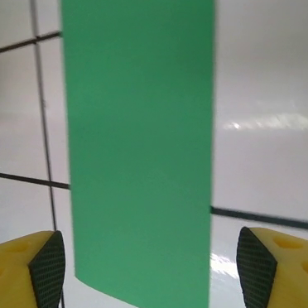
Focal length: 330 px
Question: How far forward, along the gripper's axis, is the paper at 140,129 from the tips of the jaws? A rough figure will do.
Answer: 9 cm

